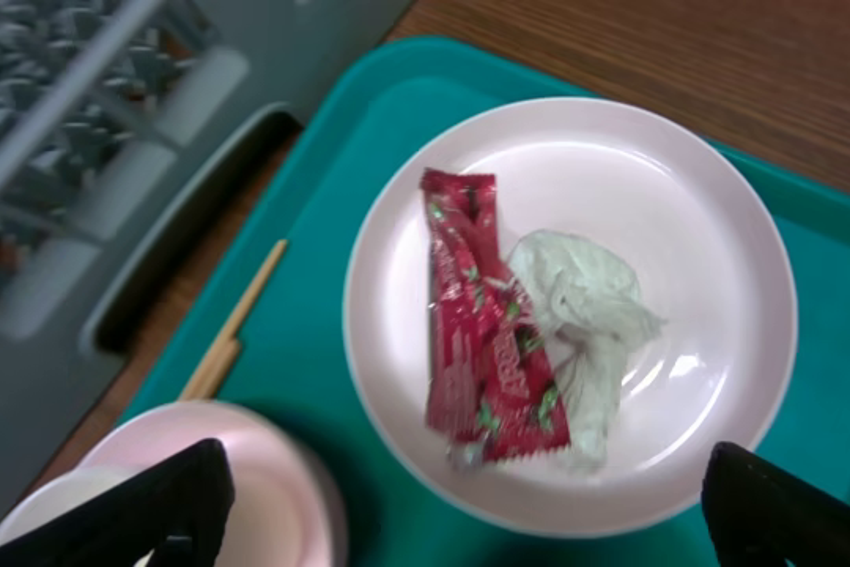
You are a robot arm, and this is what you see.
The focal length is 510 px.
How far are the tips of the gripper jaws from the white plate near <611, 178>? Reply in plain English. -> The white plate near <611, 178> is located 17.7 centimetres from the end effector's fingertips.
